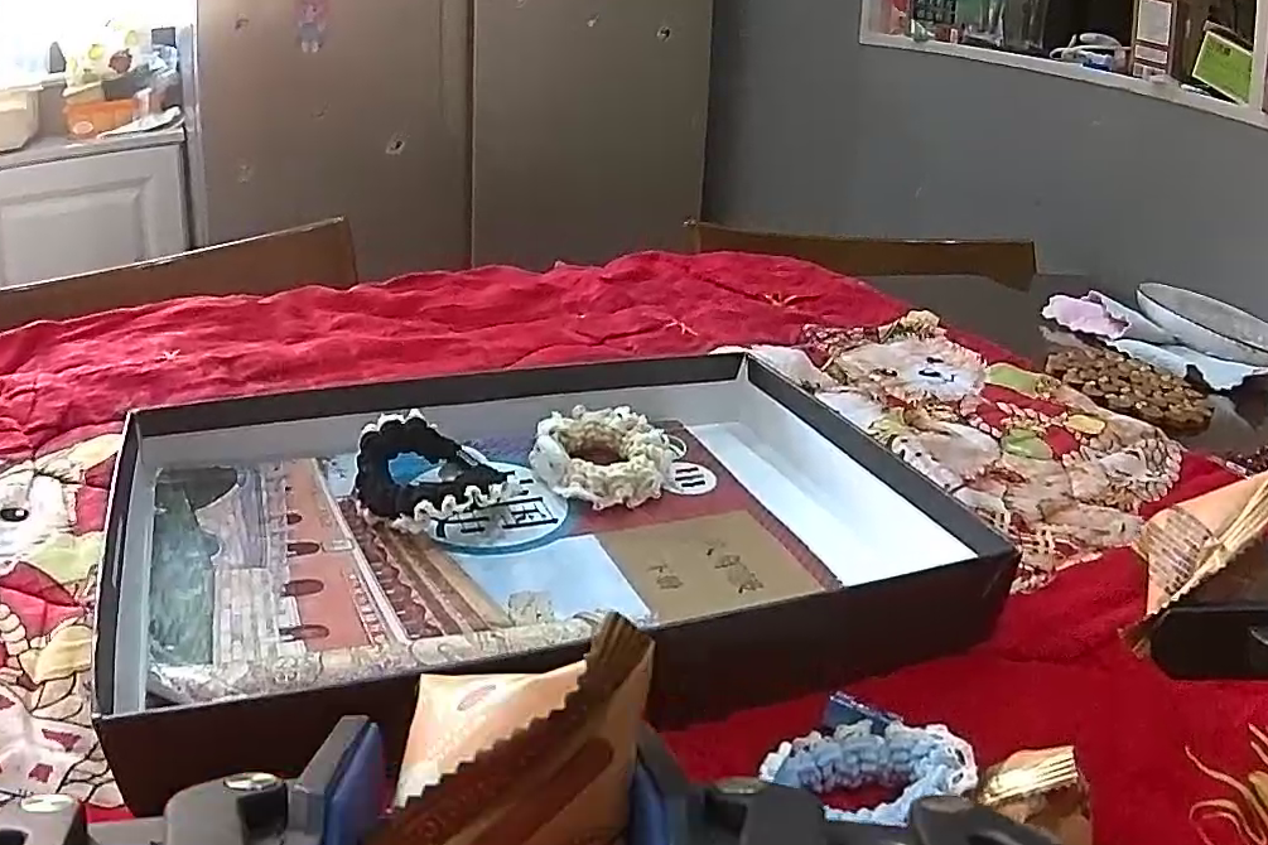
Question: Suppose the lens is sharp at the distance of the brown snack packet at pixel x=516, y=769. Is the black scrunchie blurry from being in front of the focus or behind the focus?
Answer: behind the focus

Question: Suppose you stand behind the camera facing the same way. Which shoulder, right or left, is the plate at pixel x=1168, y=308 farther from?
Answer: left

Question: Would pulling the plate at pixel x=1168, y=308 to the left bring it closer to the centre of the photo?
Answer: yes

